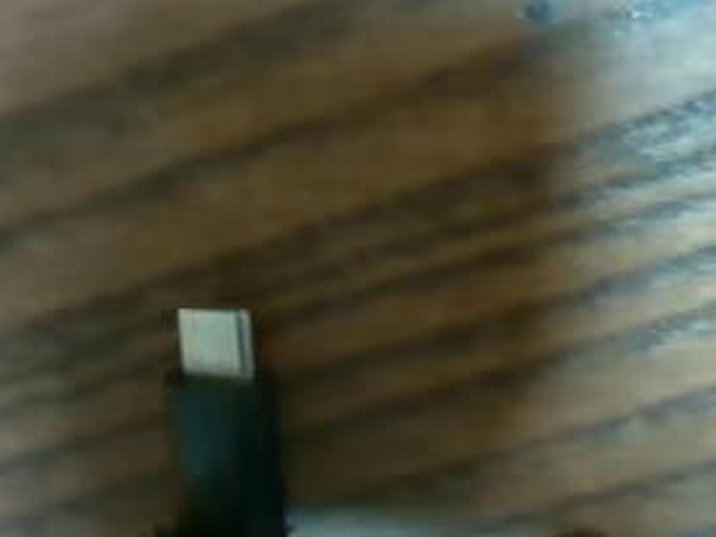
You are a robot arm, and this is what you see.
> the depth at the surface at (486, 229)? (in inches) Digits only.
3.4
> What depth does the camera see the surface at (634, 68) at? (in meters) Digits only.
0.083
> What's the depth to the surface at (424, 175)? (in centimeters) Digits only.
8.7
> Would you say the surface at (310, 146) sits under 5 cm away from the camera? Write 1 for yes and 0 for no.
0
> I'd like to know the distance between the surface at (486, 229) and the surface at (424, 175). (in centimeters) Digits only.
0.9
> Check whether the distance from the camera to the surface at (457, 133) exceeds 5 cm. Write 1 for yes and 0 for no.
1
